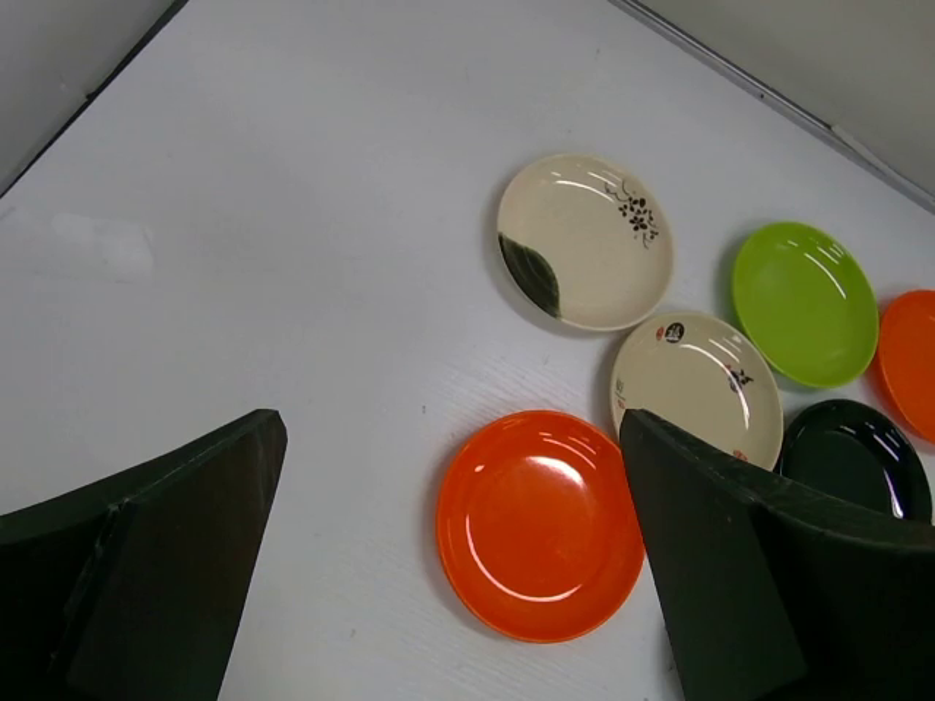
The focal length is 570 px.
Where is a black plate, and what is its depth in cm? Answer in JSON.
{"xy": [845, 451], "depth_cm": 47.0}
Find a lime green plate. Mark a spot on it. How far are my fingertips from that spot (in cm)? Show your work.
Where the fingertips would meet: pixel (449, 421), depth ≈ 14.9 cm
Lime green plate: pixel (804, 295), depth ≈ 50.1 cm
Ahead = object depth - fingertip depth = 50.1 - 14.9 = 35.2 cm
Right of the fingertips ≈ 29.9 cm
Down from the fingertips ≈ -7.2 cm
Total distance = √(ahead² + right² + down²) = √(35.2² + 29.9² + (-7.2)²) = 46.7 cm
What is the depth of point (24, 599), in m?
0.065
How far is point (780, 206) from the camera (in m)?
0.525
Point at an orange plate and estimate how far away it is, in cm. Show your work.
Pixel: (536, 529)
Edge pixels: (509, 417), (563, 640)
Size in the image = √((563 - 509)² + (640 - 417)²) = 229 px
Actual size ≈ 14.9 cm
Depth = focal length × actual size / size in the image = 570 × 14.9 / 229 = 37.1 cm
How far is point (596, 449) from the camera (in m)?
0.406
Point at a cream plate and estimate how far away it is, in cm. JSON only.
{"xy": [586, 240], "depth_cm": 46.2}
